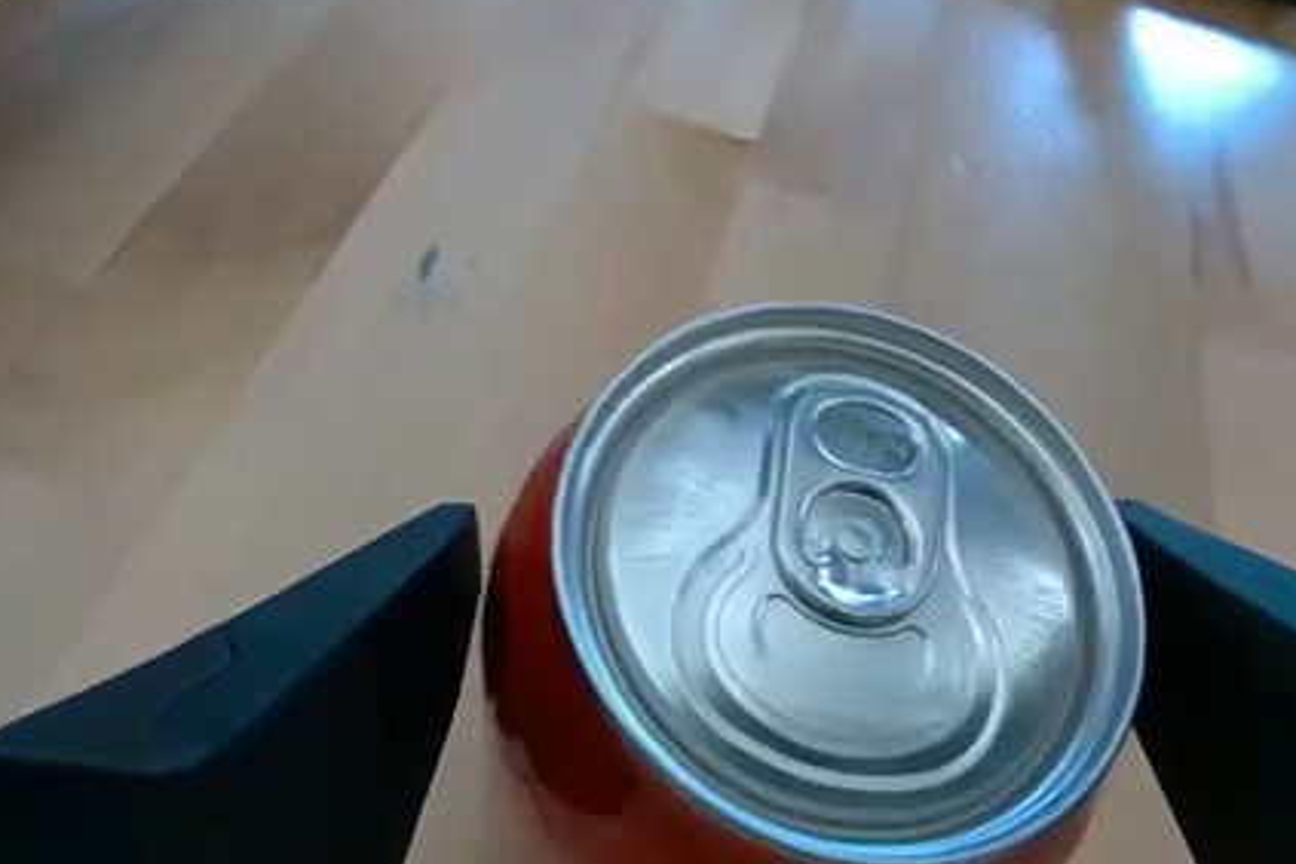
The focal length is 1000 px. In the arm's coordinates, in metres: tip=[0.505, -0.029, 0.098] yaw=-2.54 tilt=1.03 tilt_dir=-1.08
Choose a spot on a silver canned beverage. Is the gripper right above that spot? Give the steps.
Silver canned beverage: at (816, 589)
Going straight down, the gripper lands at: (771, 544)
Offset right in the picture ≈ -0.002 m
Offset up in the picture ≈ -0.015 m
Picture right, in the arm's axes = (cos(yaw), sin(yaw)) = (cos(-2.54), sin(-2.54)) = (-0.824, -0.566)
Picture up, in the arm's axes = (-sin(yaw), cos(yaw)) = (0.566, -0.824)
Move = offset right · picture right + offset up · picture up = -0.002 · (-0.824, -0.566) + (-0.015) · (0.566, -0.824) = (-0.007, 0.013) m
New position = tip + move = (0.505, -0.029) + (-0.007, 0.013) = (0.498, -0.016) m
Length of the move = √((-0.007)² + 0.013²) = 0.015 m
Lined up (within 0.02 m)? 0.015 < 0.02, so yes
